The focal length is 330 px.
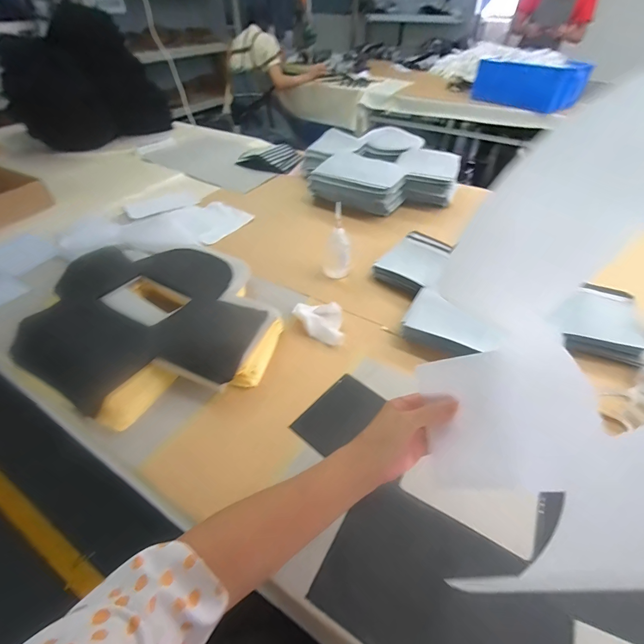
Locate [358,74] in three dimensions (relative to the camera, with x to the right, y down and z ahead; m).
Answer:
(0.255, -1.720, 2.302)

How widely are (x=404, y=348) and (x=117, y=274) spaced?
619mm

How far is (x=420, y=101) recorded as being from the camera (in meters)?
1.966

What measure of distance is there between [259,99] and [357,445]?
2.269m

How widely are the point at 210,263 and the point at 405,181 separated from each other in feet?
2.017

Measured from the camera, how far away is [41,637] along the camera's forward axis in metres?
0.228

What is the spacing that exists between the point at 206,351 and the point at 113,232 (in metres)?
0.528

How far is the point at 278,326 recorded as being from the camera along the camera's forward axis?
0.648 m

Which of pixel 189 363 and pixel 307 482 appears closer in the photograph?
pixel 307 482

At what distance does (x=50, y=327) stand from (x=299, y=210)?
73.2 centimetres

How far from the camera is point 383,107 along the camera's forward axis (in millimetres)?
2010

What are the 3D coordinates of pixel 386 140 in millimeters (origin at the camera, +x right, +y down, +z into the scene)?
(219, -621, 1135)

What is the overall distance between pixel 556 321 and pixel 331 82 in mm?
2281

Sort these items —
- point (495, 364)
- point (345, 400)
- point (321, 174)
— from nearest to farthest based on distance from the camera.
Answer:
point (495, 364) → point (345, 400) → point (321, 174)

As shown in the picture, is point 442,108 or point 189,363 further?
point 442,108

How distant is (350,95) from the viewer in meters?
2.070

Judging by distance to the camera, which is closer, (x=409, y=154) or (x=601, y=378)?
(x=601, y=378)

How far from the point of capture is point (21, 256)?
2.560 ft

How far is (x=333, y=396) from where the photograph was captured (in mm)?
570

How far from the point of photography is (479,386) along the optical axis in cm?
36.5

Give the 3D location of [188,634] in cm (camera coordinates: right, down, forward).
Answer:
(-11.4, 26.8, 28.4)

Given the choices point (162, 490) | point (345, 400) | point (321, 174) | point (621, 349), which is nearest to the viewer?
point (621, 349)

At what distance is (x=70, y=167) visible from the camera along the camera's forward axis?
1.116 meters
